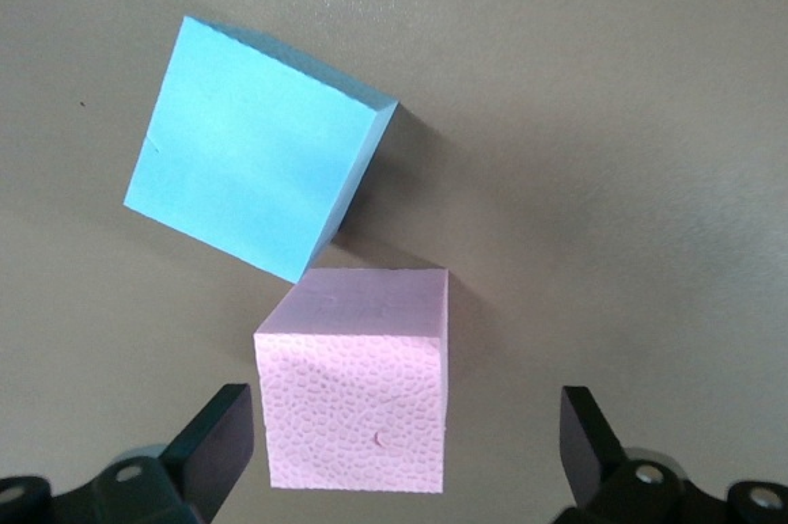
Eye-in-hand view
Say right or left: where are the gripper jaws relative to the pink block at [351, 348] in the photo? Right
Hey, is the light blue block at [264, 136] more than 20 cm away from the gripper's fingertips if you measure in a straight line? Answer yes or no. No
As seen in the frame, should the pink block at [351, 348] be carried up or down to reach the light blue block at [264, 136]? Up
